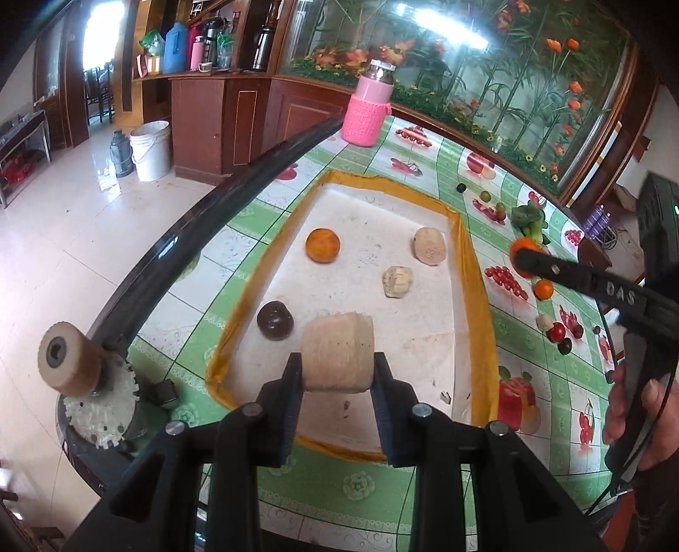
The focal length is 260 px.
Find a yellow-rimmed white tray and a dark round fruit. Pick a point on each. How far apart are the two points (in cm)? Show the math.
Yellow-rimmed white tray: pixel (477, 323), depth ≈ 21.0 cm
Dark round fruit: pixel (275, 320), depth ≈ 17.9 cm
Difference in the image plane ≈ 17.1 cm
Depth difference = 21.0 - 17.9 = 3.1 cm
Total distance = √(difference in the image plane² + depth difference²) = √(17.1² + 3.1²) = 17.4 cm
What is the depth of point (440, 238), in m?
0.28
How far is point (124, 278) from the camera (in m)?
0.93
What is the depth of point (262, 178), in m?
0.30
